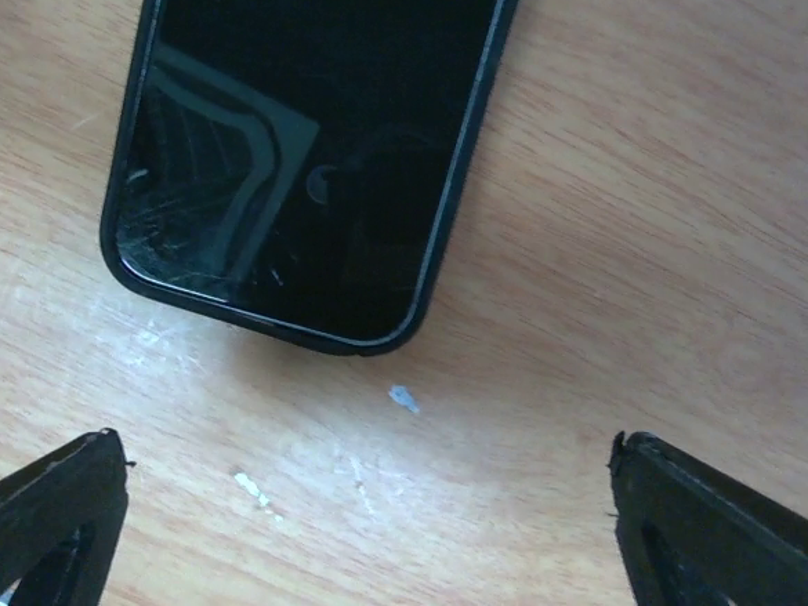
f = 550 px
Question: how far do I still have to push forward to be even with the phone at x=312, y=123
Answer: approximately 4.9 centimetres

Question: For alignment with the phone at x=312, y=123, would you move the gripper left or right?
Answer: left

